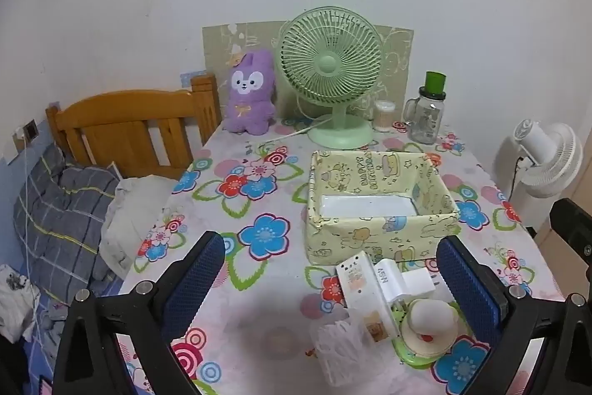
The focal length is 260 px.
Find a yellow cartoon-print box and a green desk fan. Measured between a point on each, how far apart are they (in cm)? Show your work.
Yellow cartoon-print box: pixel (337, 172), depth ~ 42.5 cm
Green desk fan: pixel (329, 52), depth ~ 44.9 cm
Difference across the image ~ 22.1 cm
Depth difference = 44.9 - 42.5 = 2.4 cm
Distance = sqrt(difference across the image**2 + depth difference**2) = sqrt(22.1**2 + 2.4**2) = 22.2 cm
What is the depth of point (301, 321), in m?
0.268
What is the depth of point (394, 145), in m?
0.634
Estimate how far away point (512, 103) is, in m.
0.736
